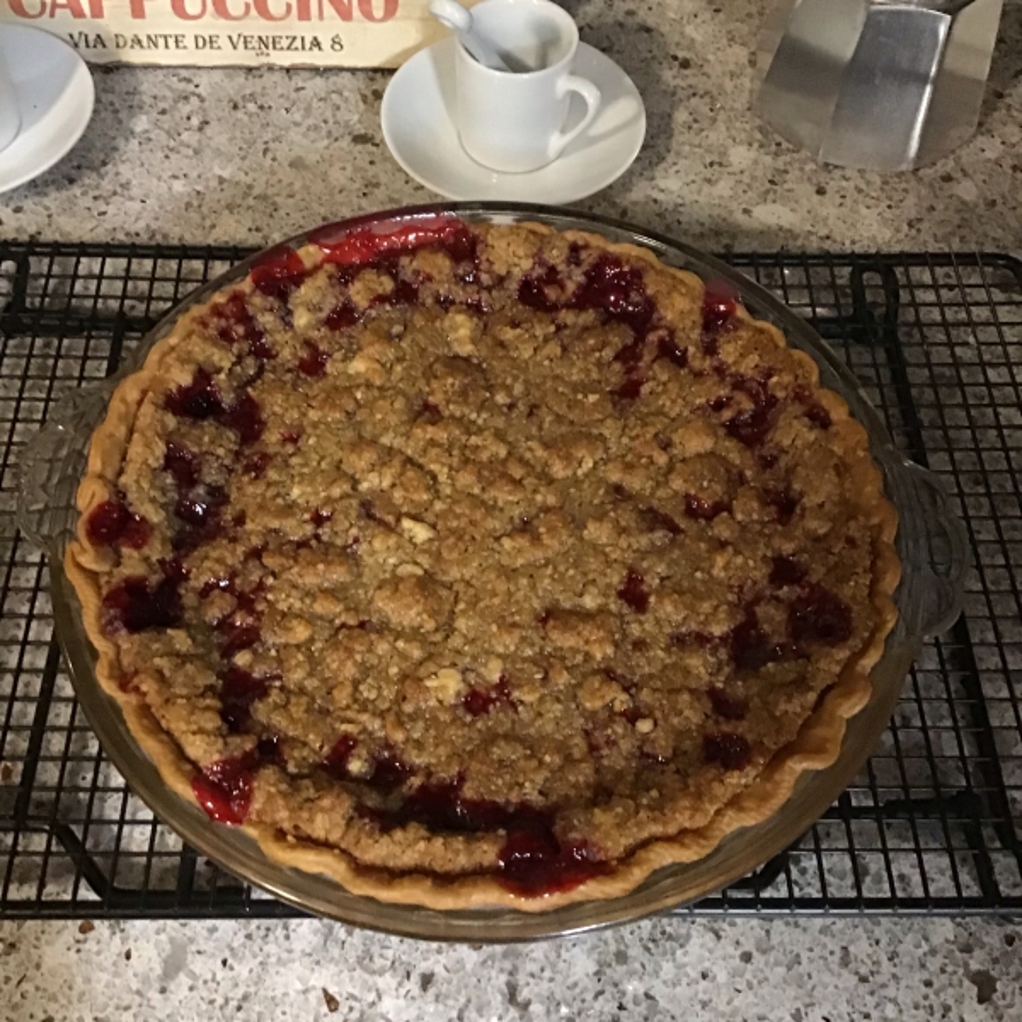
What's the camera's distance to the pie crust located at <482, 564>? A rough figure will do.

Roughly 54 centimeters

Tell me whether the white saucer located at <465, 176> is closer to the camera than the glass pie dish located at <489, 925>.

No

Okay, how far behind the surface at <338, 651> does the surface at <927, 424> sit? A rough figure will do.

Roughly 9 centimeters

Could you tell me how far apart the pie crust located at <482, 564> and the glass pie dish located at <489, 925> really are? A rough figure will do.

Roughly 12 centimeters

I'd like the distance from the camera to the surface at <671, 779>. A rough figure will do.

Roughly 51 centimeters

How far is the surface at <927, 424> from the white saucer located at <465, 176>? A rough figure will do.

Roughly 20 centimeters

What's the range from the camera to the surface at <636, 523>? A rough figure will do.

Roughly 55 centimeters

